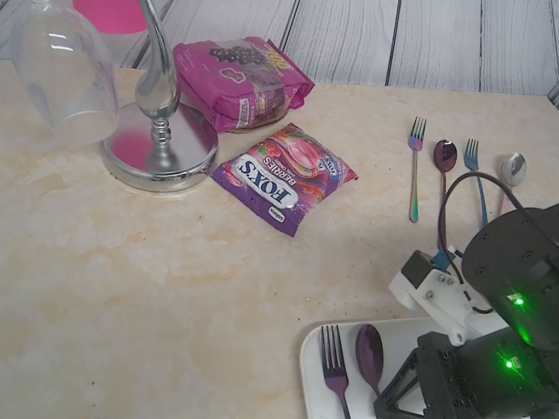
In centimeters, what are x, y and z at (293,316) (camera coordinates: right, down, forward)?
(1.5, 10.5, 37.6)

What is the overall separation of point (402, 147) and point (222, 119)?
288 millimetres

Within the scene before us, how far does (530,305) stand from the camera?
0.619 feet

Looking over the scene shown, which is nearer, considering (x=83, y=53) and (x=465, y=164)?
(x=83, y=53)

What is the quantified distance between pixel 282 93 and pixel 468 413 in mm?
394

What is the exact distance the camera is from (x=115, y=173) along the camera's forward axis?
42.7 cm

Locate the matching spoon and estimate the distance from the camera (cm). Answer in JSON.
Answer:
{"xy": [370, 358], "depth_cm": 34.8}

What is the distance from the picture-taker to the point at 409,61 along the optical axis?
0.710 metres

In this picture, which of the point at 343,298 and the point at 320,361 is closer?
the point at 320,361

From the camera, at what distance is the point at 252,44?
0.537m

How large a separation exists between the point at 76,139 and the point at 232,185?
0.571ft

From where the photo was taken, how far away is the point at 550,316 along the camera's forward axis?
18.9cm

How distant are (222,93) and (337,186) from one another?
18.2 centimetres

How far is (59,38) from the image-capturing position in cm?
27.4

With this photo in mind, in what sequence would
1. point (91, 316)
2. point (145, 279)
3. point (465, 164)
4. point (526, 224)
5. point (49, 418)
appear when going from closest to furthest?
point (526, 224) → point (49, 418) → point (91, 316) → point (145, 279) → point (465, 164)

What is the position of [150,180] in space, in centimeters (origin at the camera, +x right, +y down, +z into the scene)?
(-15.0, -3.1, 42.2)

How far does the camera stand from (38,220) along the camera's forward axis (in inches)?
14.98

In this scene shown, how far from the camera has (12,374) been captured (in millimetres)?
297
